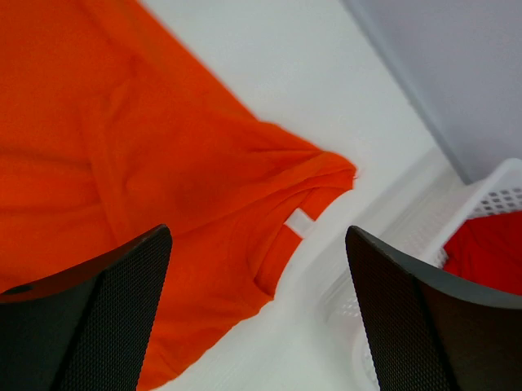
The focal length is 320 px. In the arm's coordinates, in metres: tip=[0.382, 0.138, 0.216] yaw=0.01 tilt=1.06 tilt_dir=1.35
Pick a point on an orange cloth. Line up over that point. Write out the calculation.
Orange cloth: pixel (124, 140)
Spot straight below the gripper: (186, 237)
Gap right in the picture: about -0.065 m
Gap up in the picture: about 0.094 m
Picture right, in the arm's axes = (cos(yaw), sin(yaw)) = (cos(0.01), sin(0.01)) = (1.000, 0.010)
Picture up, in the arm's axes = (-sin(yaw), cos(yaw)) = (-0.010, 1.000)
Move = gap right * picture right + gap up * picture up = -0.065 * (1.000, 0.010) + 0.094 * (-0.010, 1.000) = (-0.066, 0.093) m
Goal = tip + move = (0.382, 0.138) + (-0.066, 0.093) = (0.316, 0.231) m
Distance to move = sqrt((-0.066)^2 + 0.093^2) = 0.114 m
Lined up to begin with (within 0.02 m)? 0.114 >= 0.02, so no
